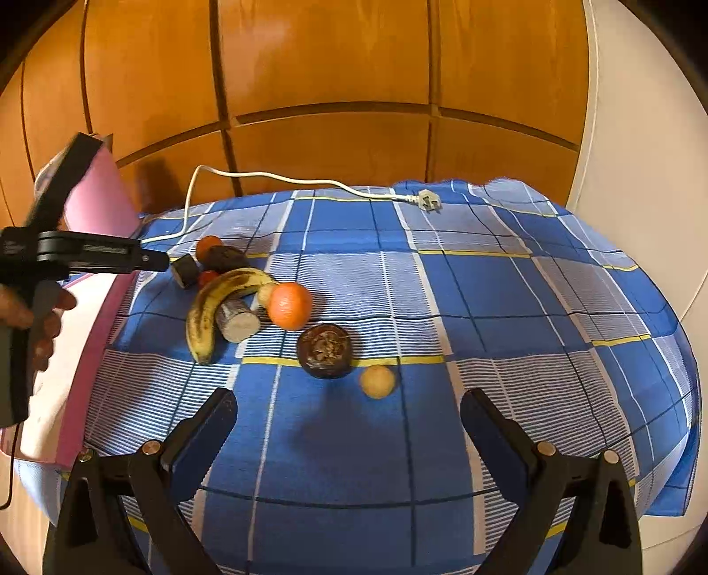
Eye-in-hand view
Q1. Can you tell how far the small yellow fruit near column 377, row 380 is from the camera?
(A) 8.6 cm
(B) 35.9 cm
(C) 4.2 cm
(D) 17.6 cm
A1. D

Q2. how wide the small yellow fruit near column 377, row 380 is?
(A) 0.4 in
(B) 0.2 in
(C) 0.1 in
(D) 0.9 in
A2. D

